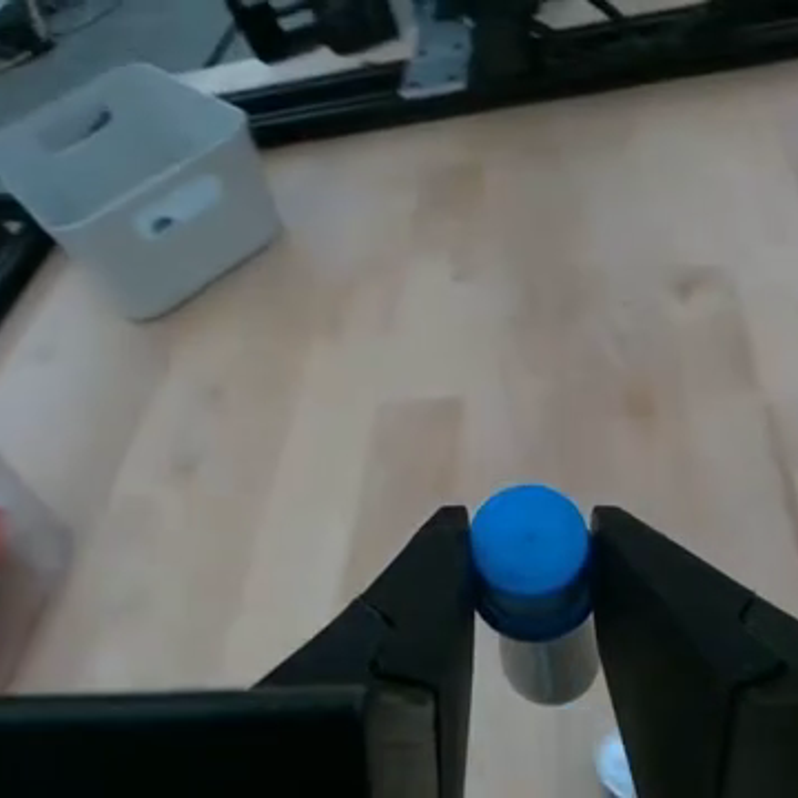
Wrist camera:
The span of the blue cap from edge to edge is 0.6 inches.
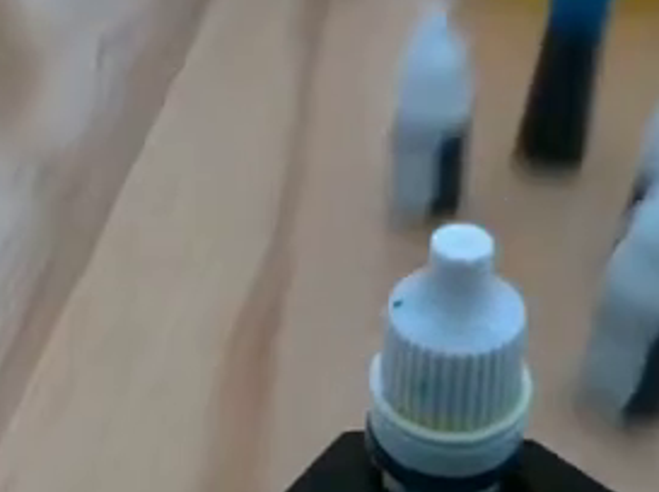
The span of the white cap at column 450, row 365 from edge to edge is 0.6 inches.
